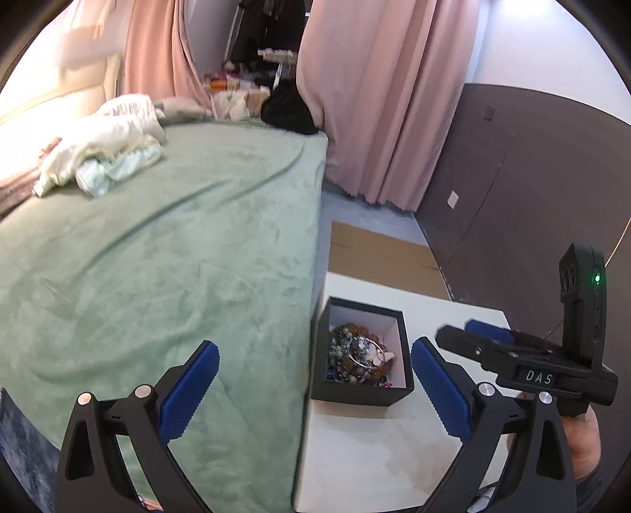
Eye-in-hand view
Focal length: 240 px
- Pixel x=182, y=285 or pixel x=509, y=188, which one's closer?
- pixel x=182, y=285
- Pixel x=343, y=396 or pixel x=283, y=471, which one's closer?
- pixel x=283, y=471
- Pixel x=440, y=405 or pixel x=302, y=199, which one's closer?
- pixel x=440, y=405
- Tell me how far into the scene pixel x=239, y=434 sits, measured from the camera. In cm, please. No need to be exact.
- ~21 cm
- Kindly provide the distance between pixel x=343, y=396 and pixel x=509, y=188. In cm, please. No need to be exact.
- ~115 cm
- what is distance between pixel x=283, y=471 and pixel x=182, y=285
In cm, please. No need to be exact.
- ~29 cm
